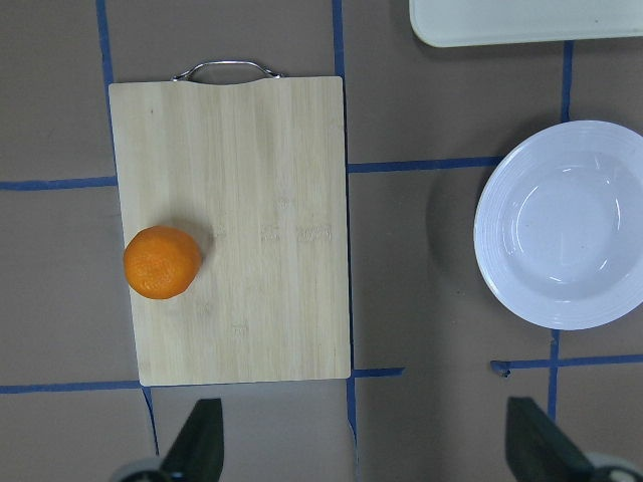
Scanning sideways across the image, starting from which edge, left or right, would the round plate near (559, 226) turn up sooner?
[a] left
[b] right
b
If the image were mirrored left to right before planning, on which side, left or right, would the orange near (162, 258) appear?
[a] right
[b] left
a
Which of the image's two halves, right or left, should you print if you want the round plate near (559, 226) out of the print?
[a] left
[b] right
a
